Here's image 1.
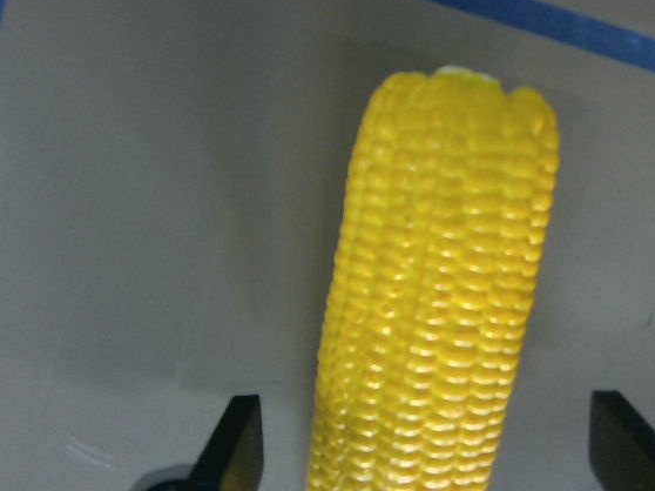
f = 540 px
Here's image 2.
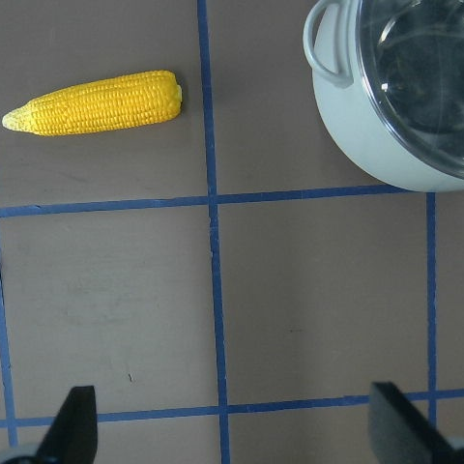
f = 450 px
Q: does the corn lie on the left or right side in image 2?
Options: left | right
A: left
